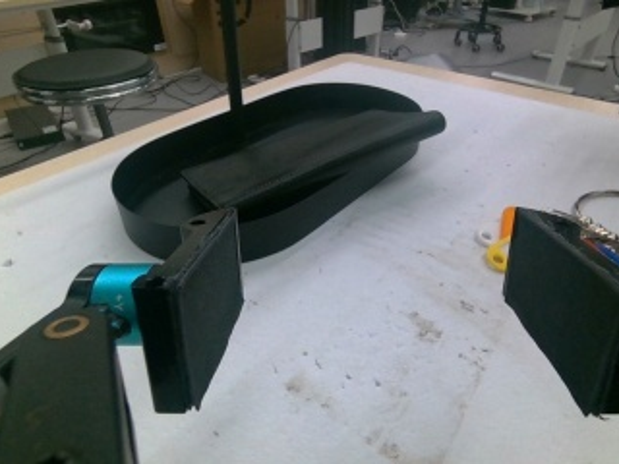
Compare the depth of the spot at (602, 221) and the spot at (325, 296); which is closer to the camera?
=> the spot at (325, 296)
Compare the depth of the spot at (534, 232) and the spot at (527, 55); which is closer to the camera?
=> the spot at (534, 232)
Compare the depth of the spot at (445, 428) and the spot at (184, 24); which is closer to the camera?
=> the spot at (445, 428)
Give the depth of the spot at (472, 387) relative to the camera. Report lengths in cm.
=> 19.3 cm
Report the point-to-point distance between the spot at (325, 296) and the spot at (472, 387). Report lengths in cm.
=> 9.2 cm
How distant is the spot at (534, 232) from the spot at (527, 55)? Report lengths in cm.
=> 349.3 cm
